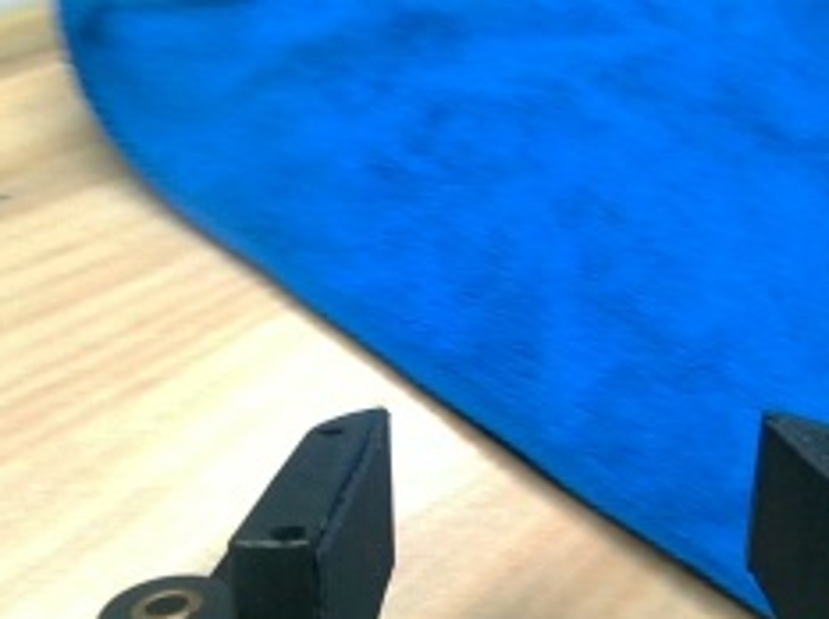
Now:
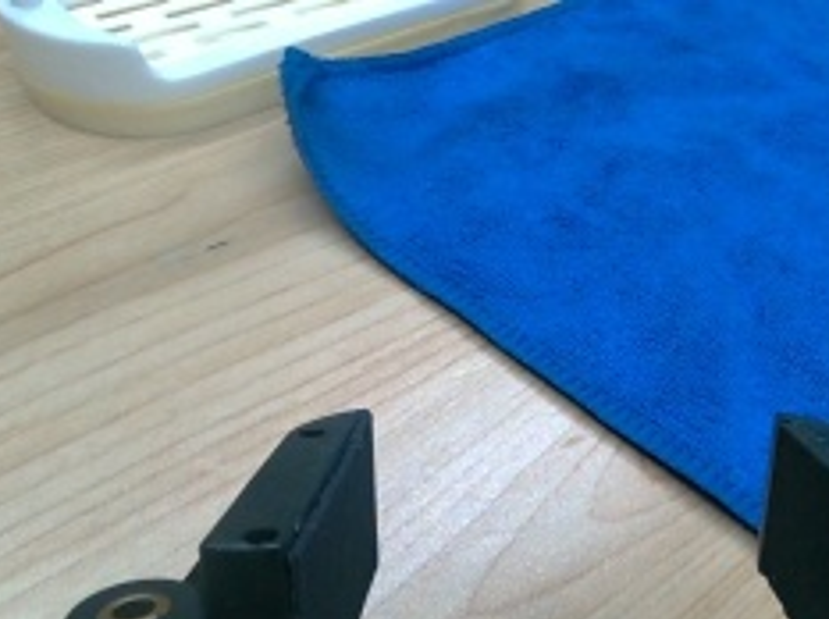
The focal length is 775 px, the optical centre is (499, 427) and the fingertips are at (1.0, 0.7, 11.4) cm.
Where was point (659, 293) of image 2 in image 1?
[480, 245]
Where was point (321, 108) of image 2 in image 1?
[111, 45]
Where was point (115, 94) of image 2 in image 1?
out of view
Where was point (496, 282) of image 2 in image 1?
[307, 236]
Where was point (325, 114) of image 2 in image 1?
[115, 52]
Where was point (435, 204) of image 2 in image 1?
[244, 152]
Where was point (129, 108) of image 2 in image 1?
out of view
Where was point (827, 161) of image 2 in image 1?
[660, 106]
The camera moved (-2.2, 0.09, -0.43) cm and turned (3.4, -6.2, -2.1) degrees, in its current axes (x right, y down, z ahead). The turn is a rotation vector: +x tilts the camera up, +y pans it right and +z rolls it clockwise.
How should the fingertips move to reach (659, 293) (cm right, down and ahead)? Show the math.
Match in image 1: (480, 245)
Lens distortion: small
Corrected for the turn = (480, 245) rotated by (-3.4, 6.2, 2.1) degrees = (570, 293)
Disparity in x = 570 − 659 = -89 px
Pixels from centre = 570 − 499 = 71 px
Depth = (focal length × move right − pixels from centre × move ahead) / disparity = (775 × (-2.2) − 71 × (-0.43)) / (-89) = (-1705 − (-30.53)) / (-89) = -1674.47 / (-89) = 18.8 cm
Right of the camera = (x − centre x) × depth / focal length = (659 − 499) × 18.8 / 775 = 3.9 cm
Down from the camera = (y − centre y) × depth / focal length = (293 − 427) × 18.8 / 775 = -3.3 cm
Offset = (right, down, depth) − fingertips = (3.9, -3.3, 18.8) − (1.0, 0.7, 11.4) = (2.9, -4.0, 7.4) cm
Between the fingers? no
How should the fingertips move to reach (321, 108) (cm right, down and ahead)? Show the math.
Match in image 1: (111, 45)
Lens distortion: small
Corrected for the turn = (111, 45) rotated by (-3.4, 6.2, 2.1) degrees = (232, 105)
Disparity in x = 232 − 321 = -89 px
Pixels from centre = 232 − 499 = -267 px
Depth = (focal length × move right − pixels from centre × move ahead) / disparity = (775 × (-2.2) − (-267) × (-0.43)) / (-89) = (-1705 − 114.81) / (-89) = -1819.81 / (-89) = 20.4 cm
Right of the camera = (x − centre x) × depth / focal length = (321 − 499) × 20.4 / 775 = -4.7 cm
Down from the camera = (y − centre y) × depth / focal length = (108 − 427) × 20.4 / 775 = -8.4 cm
Offset = (right, down, depth) − fingertips = (-4.7, -8.4, 20.4) − (1.0, 0.7, 11.4) = (-5.7, -9.1, 9.0) cm
Between the fingers? no
